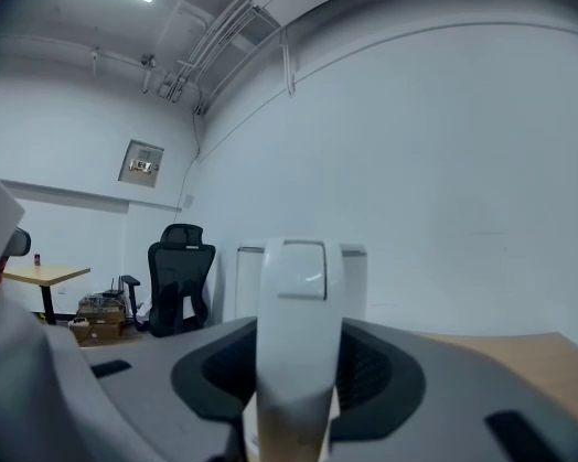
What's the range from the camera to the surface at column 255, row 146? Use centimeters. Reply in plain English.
Relative to the camera, the surface at column 255, row 146 sits at a depth of 109.2 cm.

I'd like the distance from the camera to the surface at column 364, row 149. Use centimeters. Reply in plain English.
The depth of the surface at column 364, row 149 is 58.4 cm.

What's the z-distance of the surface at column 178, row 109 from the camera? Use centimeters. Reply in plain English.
The camera is separated from the surface at column 178, row 109 by 179.4 cm.

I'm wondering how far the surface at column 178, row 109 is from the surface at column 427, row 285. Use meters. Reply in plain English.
A straight line from the surface at column 427, row 285 to the surface at column 178, row 109 would be 3.018 m long.

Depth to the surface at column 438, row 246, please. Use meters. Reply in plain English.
The depth of the surface at column 438, row 246 is 0.395 m.

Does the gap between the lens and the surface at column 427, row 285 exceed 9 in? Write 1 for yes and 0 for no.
1

